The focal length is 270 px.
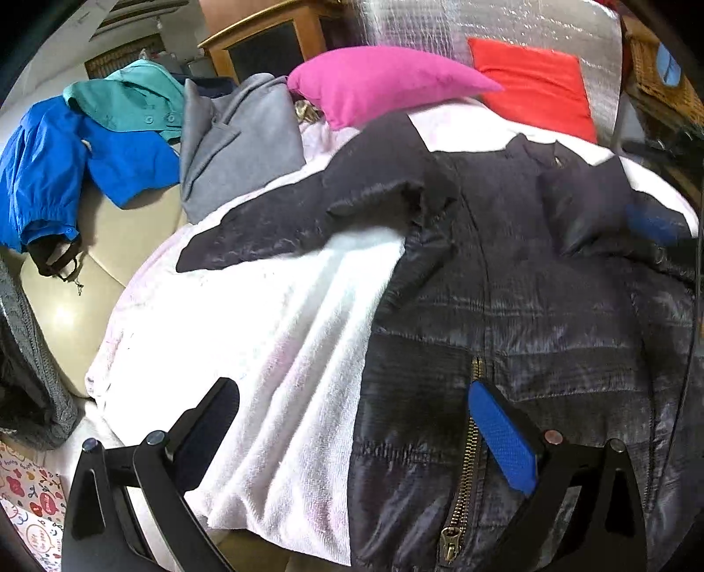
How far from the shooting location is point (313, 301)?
0.822 ft

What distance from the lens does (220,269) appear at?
0.327m

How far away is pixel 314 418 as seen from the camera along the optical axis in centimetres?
18.8

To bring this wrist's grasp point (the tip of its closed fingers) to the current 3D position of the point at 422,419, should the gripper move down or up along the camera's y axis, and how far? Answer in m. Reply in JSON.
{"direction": "down", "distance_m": 0.039}

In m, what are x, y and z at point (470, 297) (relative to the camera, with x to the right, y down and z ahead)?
(0.095, -0.004, 0.201)

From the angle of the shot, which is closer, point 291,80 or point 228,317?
point 228,317

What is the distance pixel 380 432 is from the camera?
15.4cm

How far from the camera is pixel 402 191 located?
19.3 cm

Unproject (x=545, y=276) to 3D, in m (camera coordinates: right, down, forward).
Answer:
(0.176, -0.023, 0.198)

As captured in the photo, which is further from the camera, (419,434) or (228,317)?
(228,317)

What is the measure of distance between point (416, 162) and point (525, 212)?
0.156 m

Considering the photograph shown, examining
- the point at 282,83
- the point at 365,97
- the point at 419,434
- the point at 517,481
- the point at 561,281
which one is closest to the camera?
the point at 517,481

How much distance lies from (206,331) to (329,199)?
19.3 centimetres

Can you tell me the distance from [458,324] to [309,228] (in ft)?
0.573

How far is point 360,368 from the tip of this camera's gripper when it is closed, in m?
0.075

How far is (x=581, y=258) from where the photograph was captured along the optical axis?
0.637 feet

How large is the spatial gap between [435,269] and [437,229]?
0.042 meters

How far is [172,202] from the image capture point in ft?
1.375

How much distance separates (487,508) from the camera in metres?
0.107

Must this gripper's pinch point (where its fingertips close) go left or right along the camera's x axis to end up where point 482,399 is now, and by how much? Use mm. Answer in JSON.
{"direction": "right", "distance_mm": 53}

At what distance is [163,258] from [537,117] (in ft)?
3.165

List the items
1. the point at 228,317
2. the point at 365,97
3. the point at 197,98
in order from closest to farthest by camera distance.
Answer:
the point at 228,317, the point at 365,97, the point at 197,98

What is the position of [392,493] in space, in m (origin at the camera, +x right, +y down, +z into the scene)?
(0.025, 0.116, 0.131)

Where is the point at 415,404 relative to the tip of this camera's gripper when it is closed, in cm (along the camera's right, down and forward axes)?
(4.1, 3.1, 3.0)

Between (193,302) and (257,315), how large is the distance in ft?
0.380

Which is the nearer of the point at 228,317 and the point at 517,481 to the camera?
the point at 517,481

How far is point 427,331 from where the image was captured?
0.187m
